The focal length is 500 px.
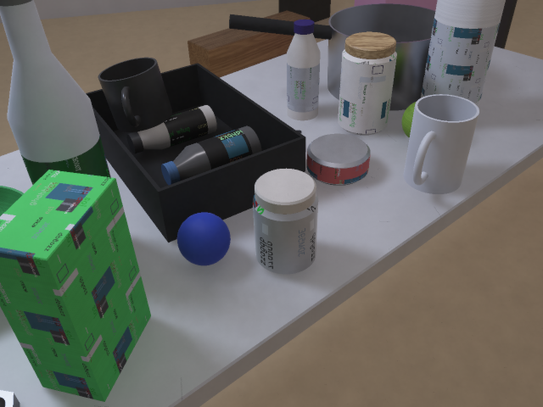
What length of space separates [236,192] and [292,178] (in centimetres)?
11.5

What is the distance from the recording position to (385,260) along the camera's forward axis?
573 mm

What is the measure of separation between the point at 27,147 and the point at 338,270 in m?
0.335

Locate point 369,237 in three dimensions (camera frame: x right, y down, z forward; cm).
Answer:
(11.4, 4.0, 59.2)

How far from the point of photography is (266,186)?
20.01 inches

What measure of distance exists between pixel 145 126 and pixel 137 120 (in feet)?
0.108

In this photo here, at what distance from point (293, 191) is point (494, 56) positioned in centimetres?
71.3

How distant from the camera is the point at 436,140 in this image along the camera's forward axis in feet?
2.005

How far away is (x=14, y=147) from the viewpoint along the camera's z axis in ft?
6.896

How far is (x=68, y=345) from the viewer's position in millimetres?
387

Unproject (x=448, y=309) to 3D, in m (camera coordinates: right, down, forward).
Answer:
(0.474, 0.285, 1.366)

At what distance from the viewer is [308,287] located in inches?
20.99

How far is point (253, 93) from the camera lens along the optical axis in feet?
2.969

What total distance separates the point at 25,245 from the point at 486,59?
2.153 feet

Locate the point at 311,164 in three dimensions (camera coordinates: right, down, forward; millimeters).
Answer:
(54, -52, 678)

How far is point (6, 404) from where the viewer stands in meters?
0.412

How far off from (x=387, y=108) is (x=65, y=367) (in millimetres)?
563

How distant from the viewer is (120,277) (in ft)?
1.408

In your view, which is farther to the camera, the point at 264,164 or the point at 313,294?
the point at 264,164
